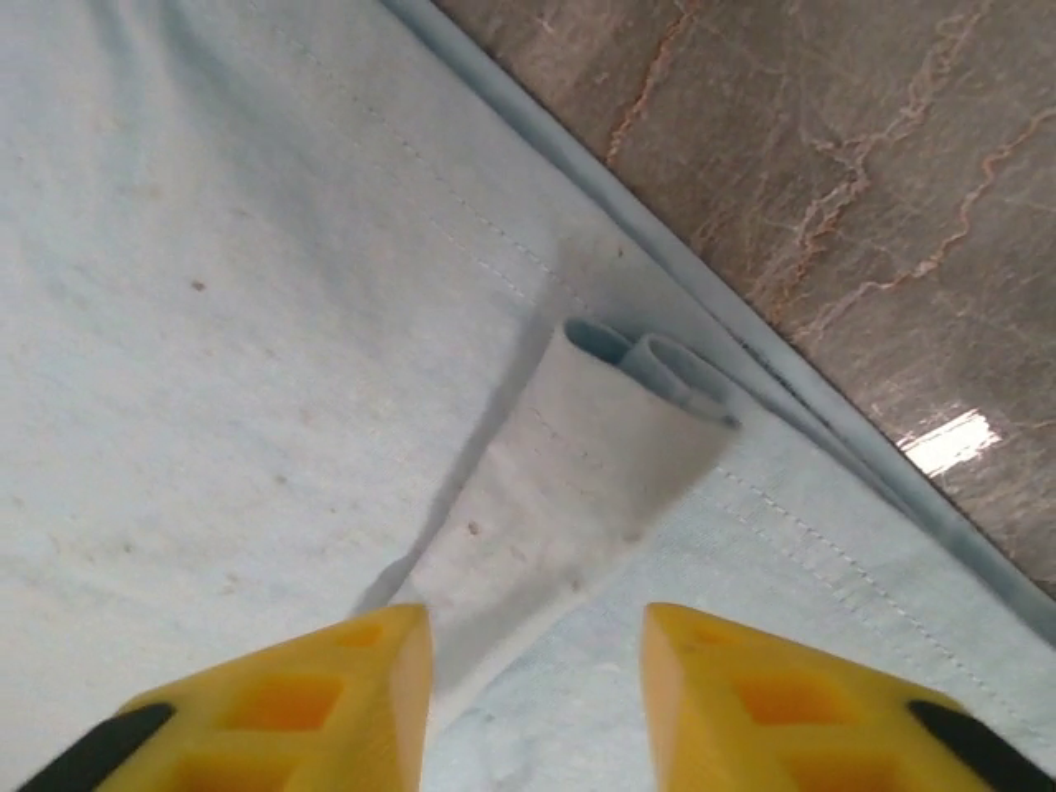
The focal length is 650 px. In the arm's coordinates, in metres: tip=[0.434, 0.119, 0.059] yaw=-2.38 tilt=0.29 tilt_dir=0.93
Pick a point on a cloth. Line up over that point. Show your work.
Cloth: pixel (294, 271)
Going straight down, the gripper lands at: (588, 495)
Gap right in the picture ≈ -0.059 m
Gap up in the picture ≈ 0.037 m
Picture right, in the arm's axes = (cos(yaw), sin(yaw)) = (cos(-2.38), sin(-2.38)) = (-0.724, -0.690)
Picture up, in the arm's axes = (-sin(yaw), cos(yaw)) = (0.690, -0.724)
Move = gap right · picture right + gap up · picture up = -0.059 · (-0.724, -0.690) + 0.037 · (0.690, -0.724) = (0.068, 0.014) m
Target = tip + move = (0.434, 0.119) + (0.068, 0.014) = (0.502, 0.133) m
Length of the move = √(0.068² + 0.014²) = 0.069 m
Already lined up (within 0.02 m)? 0.069 ≥ 0.02, so no
